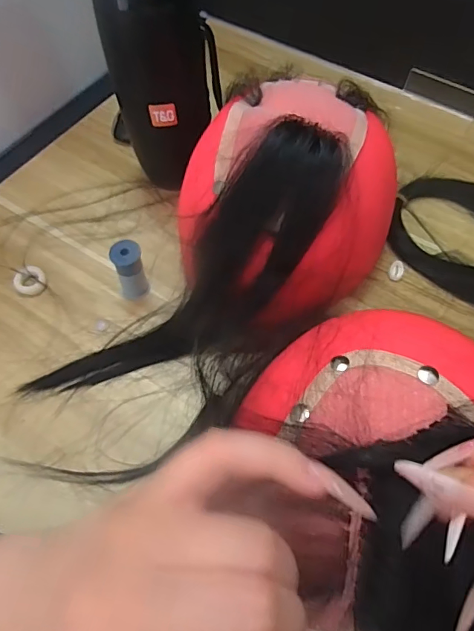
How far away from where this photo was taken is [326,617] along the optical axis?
0.207 metres

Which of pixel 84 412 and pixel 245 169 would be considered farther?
pixel 84 412

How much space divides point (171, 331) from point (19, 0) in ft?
1.038

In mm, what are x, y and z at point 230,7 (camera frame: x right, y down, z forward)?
(-8, -379, 556)

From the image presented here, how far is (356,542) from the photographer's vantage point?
7.92 inches

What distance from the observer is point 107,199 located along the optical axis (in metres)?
0.427

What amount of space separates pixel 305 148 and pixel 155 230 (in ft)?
0.555

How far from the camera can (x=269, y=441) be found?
0.535 feet

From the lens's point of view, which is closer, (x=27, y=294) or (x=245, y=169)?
(x=245, y=169)

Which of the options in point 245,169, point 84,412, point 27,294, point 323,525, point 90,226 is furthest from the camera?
point 90,226

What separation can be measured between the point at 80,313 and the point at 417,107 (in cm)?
40.1

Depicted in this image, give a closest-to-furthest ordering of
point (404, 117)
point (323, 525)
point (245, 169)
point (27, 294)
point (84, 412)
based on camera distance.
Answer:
1. point (323, 525)
2. point (245, 169)
3. point (84, 412)
4. point (27, 294)
5. point (404, 117)

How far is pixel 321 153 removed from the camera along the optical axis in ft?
0.939

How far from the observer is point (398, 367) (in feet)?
0.741

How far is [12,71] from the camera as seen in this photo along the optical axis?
422 mm

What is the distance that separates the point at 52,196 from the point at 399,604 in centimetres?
39.0

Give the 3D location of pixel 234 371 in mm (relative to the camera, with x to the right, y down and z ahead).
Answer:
(-1, 36, 316)

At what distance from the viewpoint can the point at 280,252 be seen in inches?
11.77

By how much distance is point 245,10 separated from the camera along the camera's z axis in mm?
564

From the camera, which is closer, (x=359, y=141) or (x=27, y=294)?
(x=359, y=141)

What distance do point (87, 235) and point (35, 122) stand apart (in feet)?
0.504

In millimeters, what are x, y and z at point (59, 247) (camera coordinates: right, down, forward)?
(-147, -58, 399)

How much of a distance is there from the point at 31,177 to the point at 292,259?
0.278m
